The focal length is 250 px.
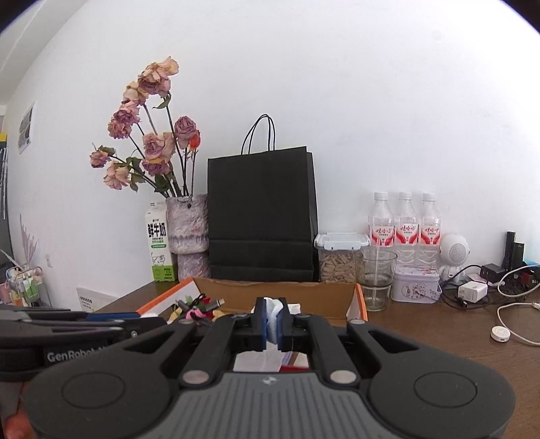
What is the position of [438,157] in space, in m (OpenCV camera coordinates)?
(0.421, -0.218, 0.500)

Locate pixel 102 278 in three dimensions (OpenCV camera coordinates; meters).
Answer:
(-0.764, 0.156, 0.946)

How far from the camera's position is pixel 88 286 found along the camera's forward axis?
3.298 ft

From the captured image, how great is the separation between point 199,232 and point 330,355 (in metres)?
0.59

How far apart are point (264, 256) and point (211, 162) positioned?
10.26 inches

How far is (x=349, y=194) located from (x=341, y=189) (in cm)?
2.3

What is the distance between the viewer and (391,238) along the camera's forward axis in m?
0.53

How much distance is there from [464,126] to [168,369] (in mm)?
748

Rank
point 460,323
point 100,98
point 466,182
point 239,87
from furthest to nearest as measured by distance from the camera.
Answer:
point 100,98 → point 239,87 → point 466,182 → point 460,323

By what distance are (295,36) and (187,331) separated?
2.521ft

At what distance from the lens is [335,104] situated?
0.55 metres

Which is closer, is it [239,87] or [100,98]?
[239,87]

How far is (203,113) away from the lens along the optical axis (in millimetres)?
656

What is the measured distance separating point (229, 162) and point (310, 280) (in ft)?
1.07

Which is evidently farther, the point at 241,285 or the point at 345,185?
the point at 345,185

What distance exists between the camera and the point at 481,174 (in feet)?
1.53

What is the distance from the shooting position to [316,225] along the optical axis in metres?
0.59

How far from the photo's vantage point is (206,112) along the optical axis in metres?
0.65

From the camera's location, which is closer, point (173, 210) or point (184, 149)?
point (184, 149)

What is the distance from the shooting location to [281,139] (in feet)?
2.00

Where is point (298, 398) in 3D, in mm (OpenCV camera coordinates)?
(6, 34, 48)

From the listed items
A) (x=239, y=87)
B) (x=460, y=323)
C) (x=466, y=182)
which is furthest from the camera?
(x=239, y=87)

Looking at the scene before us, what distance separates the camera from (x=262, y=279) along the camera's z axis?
0.58 meters
